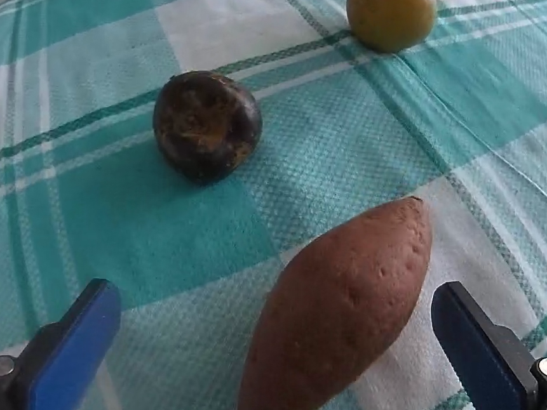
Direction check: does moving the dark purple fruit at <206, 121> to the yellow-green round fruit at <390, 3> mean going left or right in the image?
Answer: right
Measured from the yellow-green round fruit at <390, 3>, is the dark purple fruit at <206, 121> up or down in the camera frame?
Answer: down
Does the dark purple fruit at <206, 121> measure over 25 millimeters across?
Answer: yep
